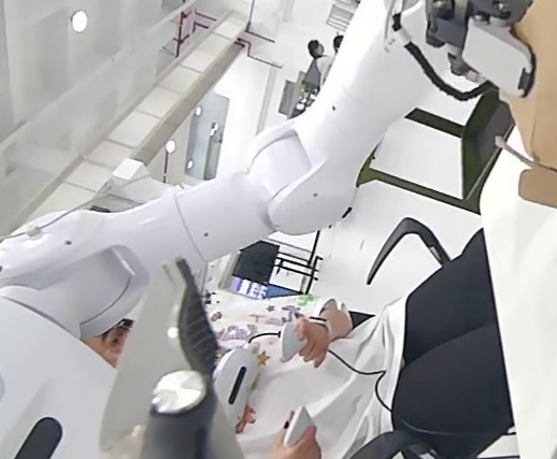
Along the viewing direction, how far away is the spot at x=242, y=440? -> 99.1 cm
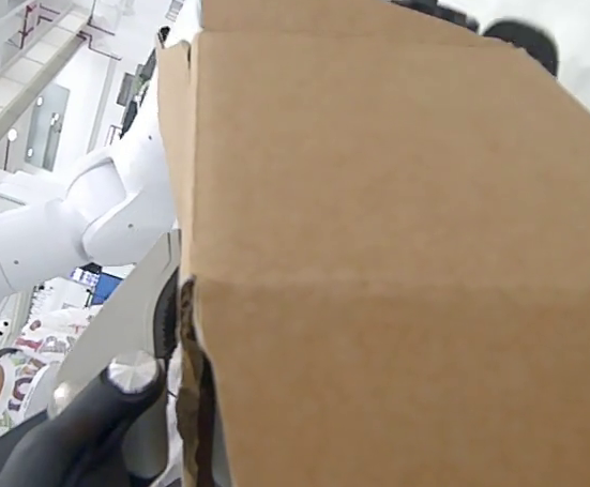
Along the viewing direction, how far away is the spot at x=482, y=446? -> 6.2 cm
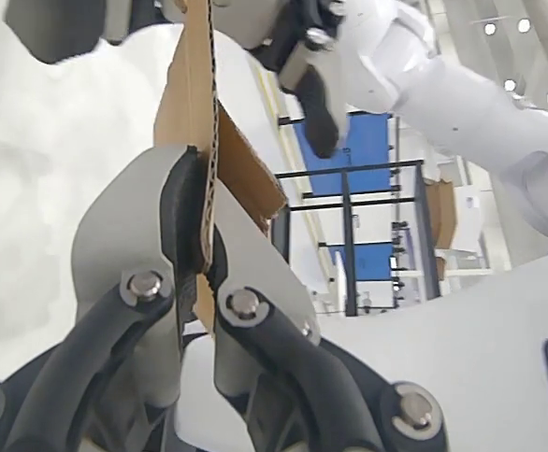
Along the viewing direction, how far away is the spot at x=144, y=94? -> 54.4 cm
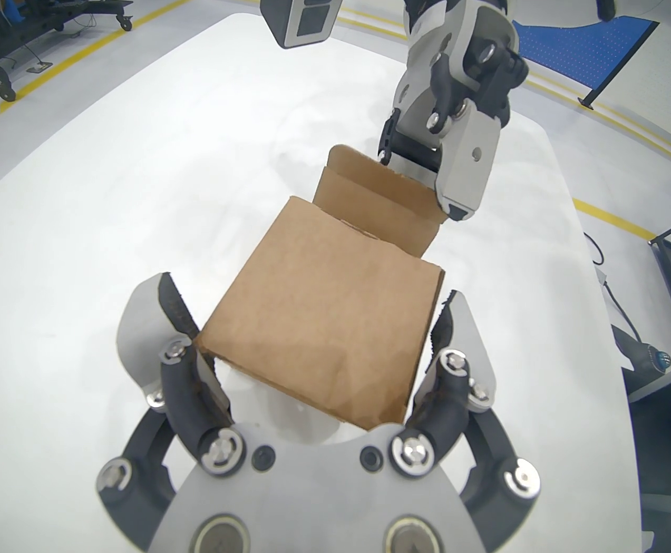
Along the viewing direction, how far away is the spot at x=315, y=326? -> 9.7 cm
